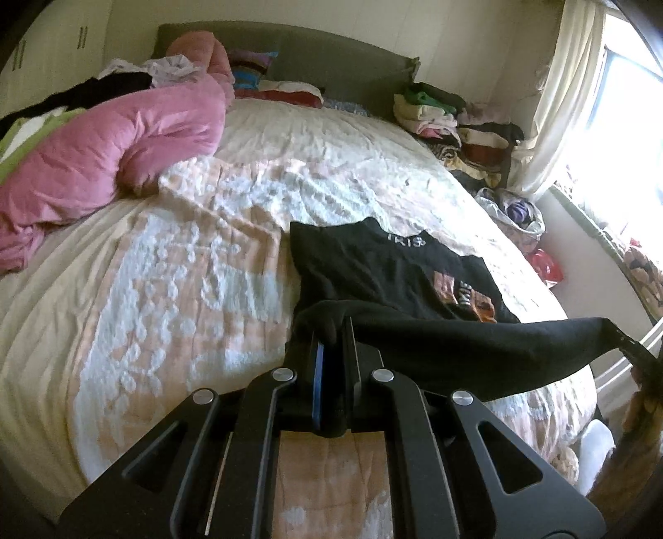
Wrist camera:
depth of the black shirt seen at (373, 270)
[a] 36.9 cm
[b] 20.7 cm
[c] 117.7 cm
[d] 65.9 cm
[a]

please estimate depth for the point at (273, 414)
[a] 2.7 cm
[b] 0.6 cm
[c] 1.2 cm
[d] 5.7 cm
[d]

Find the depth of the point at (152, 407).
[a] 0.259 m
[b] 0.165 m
[b]

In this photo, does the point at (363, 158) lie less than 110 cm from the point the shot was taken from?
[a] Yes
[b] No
[a]

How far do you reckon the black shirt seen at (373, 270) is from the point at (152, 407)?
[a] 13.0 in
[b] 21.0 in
[a]

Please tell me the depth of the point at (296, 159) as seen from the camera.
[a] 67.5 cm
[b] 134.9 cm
[a]

